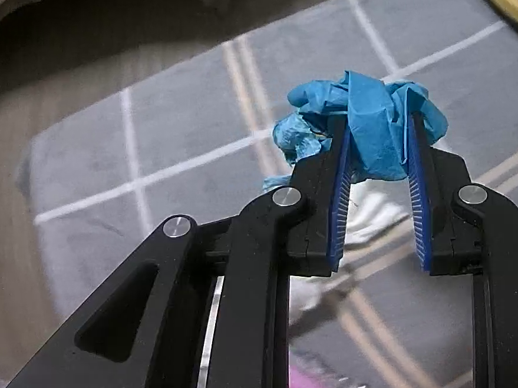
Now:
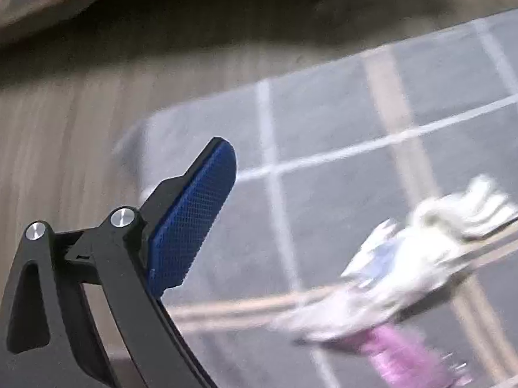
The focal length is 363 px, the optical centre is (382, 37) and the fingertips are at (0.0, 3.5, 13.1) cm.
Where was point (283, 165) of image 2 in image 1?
[149, 178]
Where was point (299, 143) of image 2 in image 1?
[163, 152]
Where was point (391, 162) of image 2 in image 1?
[256, 163]
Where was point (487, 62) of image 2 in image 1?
[361, 38]
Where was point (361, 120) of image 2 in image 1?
[224, 119]
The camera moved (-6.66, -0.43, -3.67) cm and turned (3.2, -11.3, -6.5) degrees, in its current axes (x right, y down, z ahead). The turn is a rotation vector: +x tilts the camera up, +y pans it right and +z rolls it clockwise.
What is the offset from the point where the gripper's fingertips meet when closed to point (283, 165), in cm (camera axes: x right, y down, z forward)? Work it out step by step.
Match in image 1: (149, 178)
Lens distortion: too large to triangulate
Estimated depth ≈ 30.4 cm
Right of the camera ≈ -8.8 cm
Down from the camera ≈ 11.5 cm
Offset = (right, down, depth) - fingertips = (-8.8, 11.5, 30.4) - (0.0, 3.5, 13.1) = (-8.8, 8.0, 17.3) cm
Between the fingers? no
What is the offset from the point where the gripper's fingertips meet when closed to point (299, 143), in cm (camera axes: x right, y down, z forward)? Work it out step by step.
Match in image 1: (163, 152)
Lens distortion: too large to triangulate
Estimated depth ≈ 31.8 cm
Right of the camera ≈ -7.6 cm
Down from the camera ≈ 9.8 cm
Offset = (right, down, depth) - fingertips = (-7.6, 9.8, 31.8) - (0.0, 3.5, 13.1) = (-7.6, 6.3, 18.7) cm
Between the fingers? no
